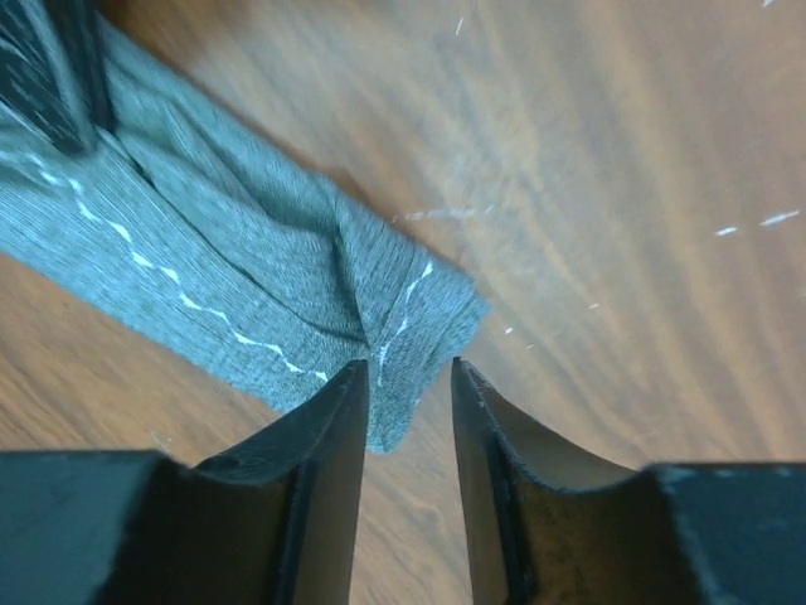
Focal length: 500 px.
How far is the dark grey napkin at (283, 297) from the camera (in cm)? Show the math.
Actual size: about 14.7 cm
Edges: (84, 157), (420, 393)
Apparent size = sqrt((420 - 84)^2 + (393 - 157)^2) = 411 px
Distance from the camera = focal length * actual size / apparent size = 500 * 14.7 / 411 = 17.9 cm
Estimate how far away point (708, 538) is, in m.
0.031
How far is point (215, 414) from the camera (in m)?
0.221
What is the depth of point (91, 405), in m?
0.217
